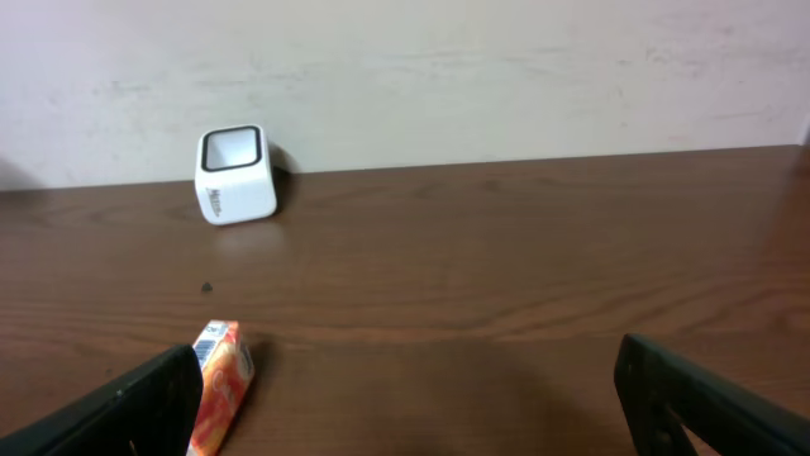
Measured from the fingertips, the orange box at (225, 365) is 198 millimeters away.
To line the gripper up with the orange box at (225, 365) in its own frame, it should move 109 millimeters left and 112 millimeters down.
